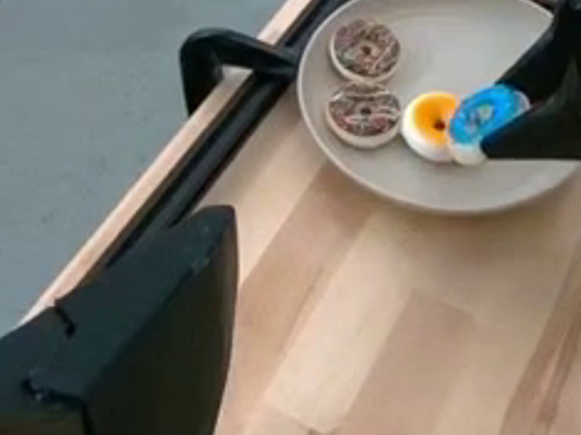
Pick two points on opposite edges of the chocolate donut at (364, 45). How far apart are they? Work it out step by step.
Actual span: about 4.7 cm
Edge pixels: (330, 50), (399, 50)
Apparent span = 399 - 330 = 69 px
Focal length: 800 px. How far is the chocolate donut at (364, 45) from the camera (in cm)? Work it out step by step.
Depth = focal length * actual span / apparent span = 800 * 4.7 / 69 = 54.5 cm
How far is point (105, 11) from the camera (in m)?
1.804
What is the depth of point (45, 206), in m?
1.468
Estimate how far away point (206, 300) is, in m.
0.089
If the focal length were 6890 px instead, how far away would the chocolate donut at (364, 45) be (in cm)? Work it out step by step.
Depth = focal length * actual span / apparent span = 6890 * 4.7 / 69 = 469.3 cm
